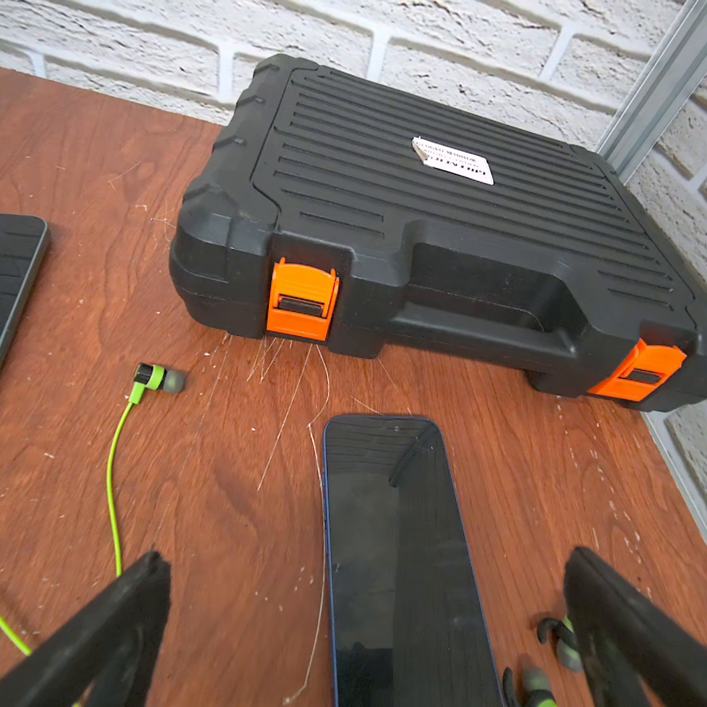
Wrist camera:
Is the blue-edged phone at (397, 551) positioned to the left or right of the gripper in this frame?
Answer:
Right.
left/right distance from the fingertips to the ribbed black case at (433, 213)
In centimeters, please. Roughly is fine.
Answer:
4 centimeters right.
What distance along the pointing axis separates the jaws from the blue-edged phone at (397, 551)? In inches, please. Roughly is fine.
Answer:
3 inches.
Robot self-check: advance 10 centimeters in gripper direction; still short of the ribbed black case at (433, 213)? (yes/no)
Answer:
Yes.
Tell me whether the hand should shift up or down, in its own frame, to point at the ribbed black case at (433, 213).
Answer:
Up.
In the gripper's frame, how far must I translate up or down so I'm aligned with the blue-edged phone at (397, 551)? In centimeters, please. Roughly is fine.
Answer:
8 centimeters down.
